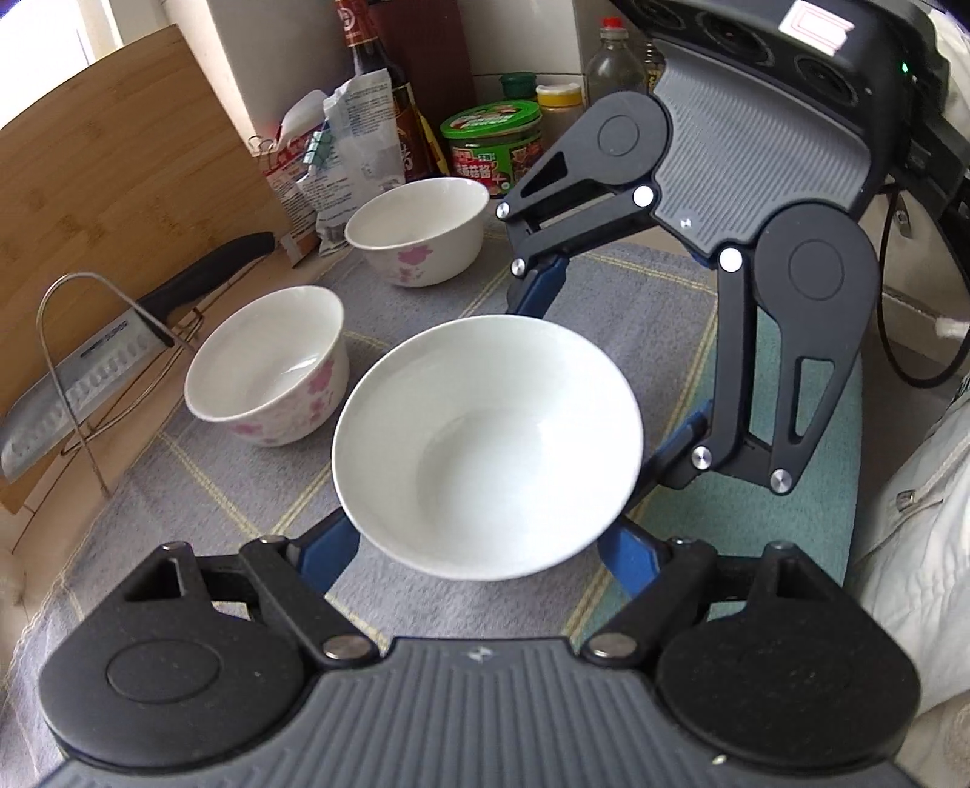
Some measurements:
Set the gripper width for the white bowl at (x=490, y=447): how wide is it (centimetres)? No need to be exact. 10 centimetres.
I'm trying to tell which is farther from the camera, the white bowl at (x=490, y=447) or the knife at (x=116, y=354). The knife.
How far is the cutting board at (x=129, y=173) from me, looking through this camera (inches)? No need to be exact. 9 inches.
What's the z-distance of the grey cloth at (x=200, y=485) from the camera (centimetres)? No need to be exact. 25 centimetres.
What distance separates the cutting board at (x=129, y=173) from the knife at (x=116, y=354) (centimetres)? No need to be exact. 14 centimetres.
